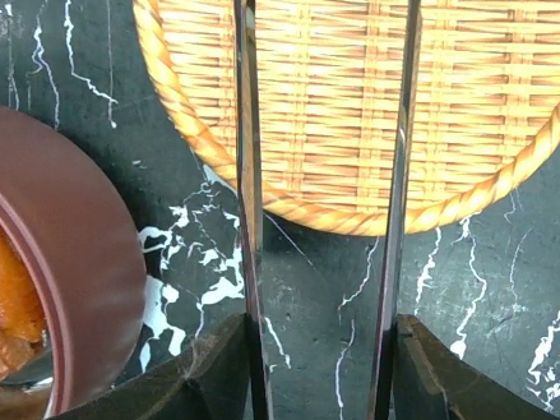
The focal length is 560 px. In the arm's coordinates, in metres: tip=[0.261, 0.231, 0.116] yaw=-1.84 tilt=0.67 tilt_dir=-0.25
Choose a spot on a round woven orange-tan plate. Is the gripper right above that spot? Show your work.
Round woven orange-tan plate: pixel (517, 3)
Spot straight below the gripper: (331, 255)
Offset right in the picture ≈ 0.072 m
Offset up in the picture ≈ 0.102 m
Picture right, in the arm's axes = (cos(yaw), sin(yaw)) = (cos(-1.84), sin(-1.84)) = (-0.266, -0.964)
Picture up, in the arm's axes = (-sin(yaw), cos(yaw)) = (0.964, -0.266)
Move = offset right × picture right + offset up × picture up = 0.072 × (-0.266, -0.964) + 0.102 × (0.964, -0.266) = (0.079, -0.097) m
Goal = tip + move = (0.261, 0.231) + (0.079, -0.097) = (0.340, 0.134) m
Length of the move = √(0.079² + (-0.097)²) = 0.125 m
Lined up (within 0.02 m)? 0.125 ≥ 0.02, so no
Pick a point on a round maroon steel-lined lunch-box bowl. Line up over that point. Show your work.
Round maroon steel-lined lunch-box bowl: pixel (51, 198)
Spot straight below the gripper: (331, 255)
Offset right in the picture ≈ -0.083 m
Offset up in the picture ≈ 0.033 m
Picture right, in the arm's axes = (cos(yaw), sin(yaw)) = (cos(-1.84), sin(-1.84)) = (-0.266, -0.964)
Picture up, in the arm's axes = (-sin(yaw), cos(yaw)) = (0.964, -0.266)
Move = offset right × picture right + offset up × picture up = -0.083 × (-0.266, -0.964) + 0.033 × (0.964, -0.266) = (0.054, 0.071) m
Goal = tip + move = (0.261, 0.231) + (0.054, 0.071) = (0.315, 0.302) m
Length of the move = √(0.054² + 0.071²) = 0.089 m
Lined up already (within 0.02 m)? 0.089 ≥ 0.02, so no
